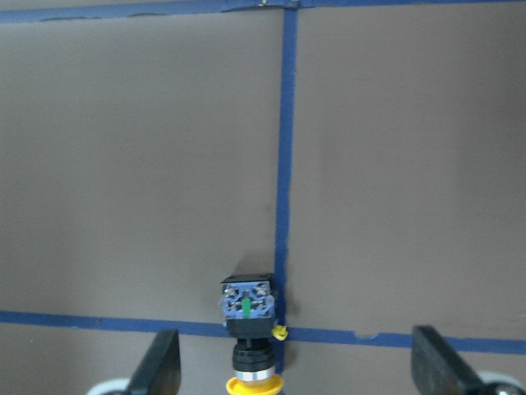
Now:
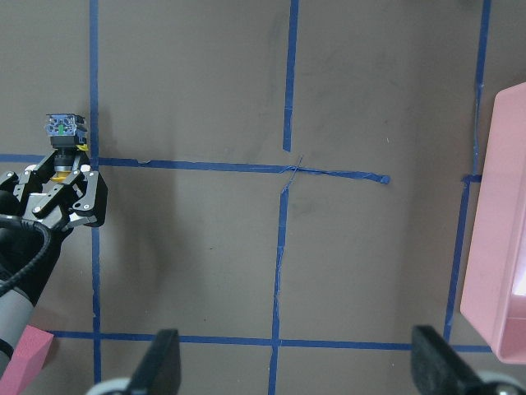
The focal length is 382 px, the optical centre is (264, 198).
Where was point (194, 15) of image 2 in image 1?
[462, 81]
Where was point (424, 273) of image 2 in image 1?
out of view
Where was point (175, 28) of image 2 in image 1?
[427, 105]
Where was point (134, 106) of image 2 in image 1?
[350, 240]
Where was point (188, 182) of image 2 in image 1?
hidden
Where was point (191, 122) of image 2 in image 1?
[454, 266]
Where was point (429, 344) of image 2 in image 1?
on the gripper
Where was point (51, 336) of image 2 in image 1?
out of view
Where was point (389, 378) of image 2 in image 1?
out of view
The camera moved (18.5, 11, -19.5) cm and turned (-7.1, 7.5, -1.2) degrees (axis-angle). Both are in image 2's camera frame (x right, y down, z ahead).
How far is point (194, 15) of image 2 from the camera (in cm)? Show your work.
Same point in image 1: (462, 81)
Lens distortion: small
Corrected for the turn = (462, 81) rotated by (7.1, -7.5, 1.2) degrees = (412, 39)
Shift in x = 412 - 194 = 218 px
Pixels from centre = 412 - 264 = 148 px
Depth = (focal length * move right - pixels from centre * move ahead) / shift = (382 * 18.5 - 148 * (-19.5)) / 218 = (7067 - (-2886)) / 218 = 9953 / 218 = 45.7 cm
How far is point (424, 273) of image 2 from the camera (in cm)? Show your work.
Same point in image 1: out of view, so can't triangulate
Depth by eye: about 50.8 cm
